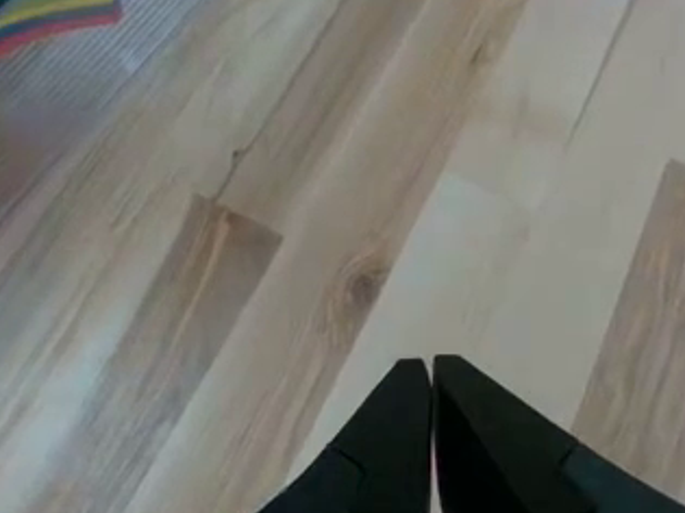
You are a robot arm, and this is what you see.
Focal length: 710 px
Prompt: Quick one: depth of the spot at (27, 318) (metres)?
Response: 0.263 metres

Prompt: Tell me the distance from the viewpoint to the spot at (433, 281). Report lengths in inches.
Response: 11.0 inches

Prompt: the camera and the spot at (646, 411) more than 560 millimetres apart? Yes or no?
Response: no

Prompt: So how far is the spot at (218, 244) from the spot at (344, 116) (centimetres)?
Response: 8.0 centimetres

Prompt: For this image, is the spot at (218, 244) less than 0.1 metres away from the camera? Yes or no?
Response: no

